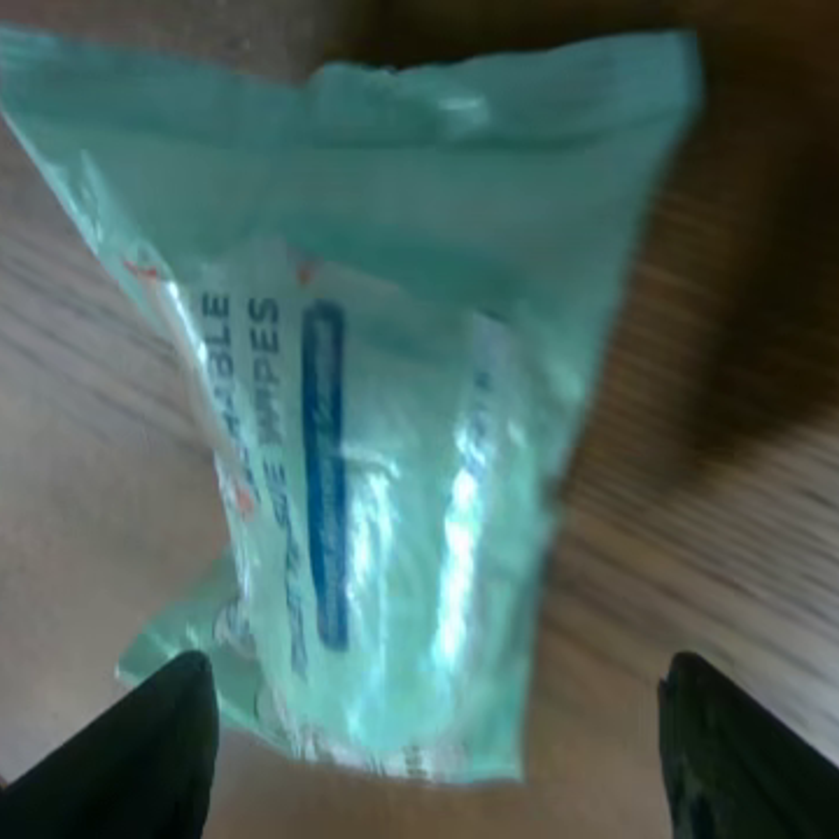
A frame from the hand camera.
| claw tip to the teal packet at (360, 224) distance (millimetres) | 58 |
